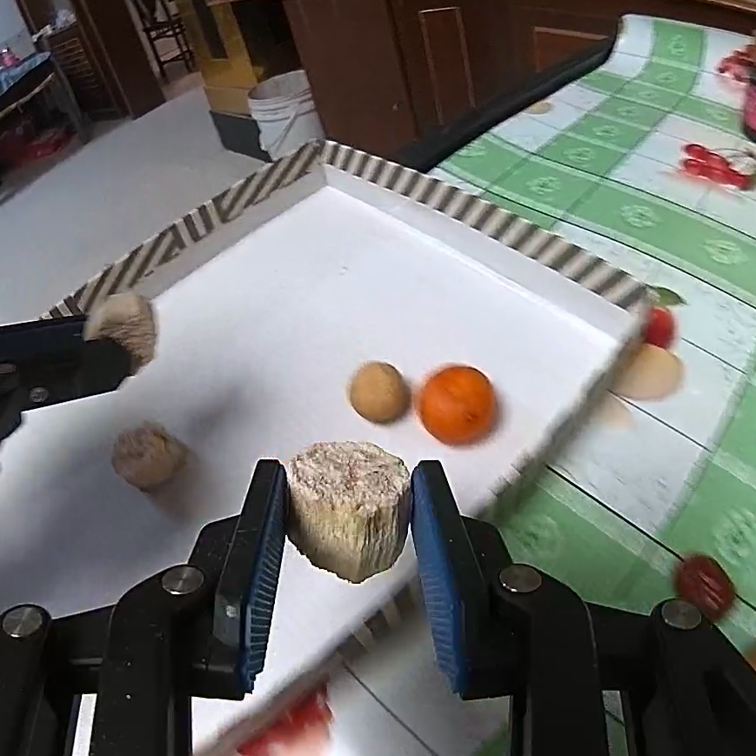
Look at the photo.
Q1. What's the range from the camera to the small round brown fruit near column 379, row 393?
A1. 21.3cm

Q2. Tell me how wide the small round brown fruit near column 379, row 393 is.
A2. 2.5cm

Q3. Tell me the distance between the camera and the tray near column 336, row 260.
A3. 29.9cm

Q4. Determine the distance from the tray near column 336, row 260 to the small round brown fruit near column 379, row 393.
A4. 11.0cm

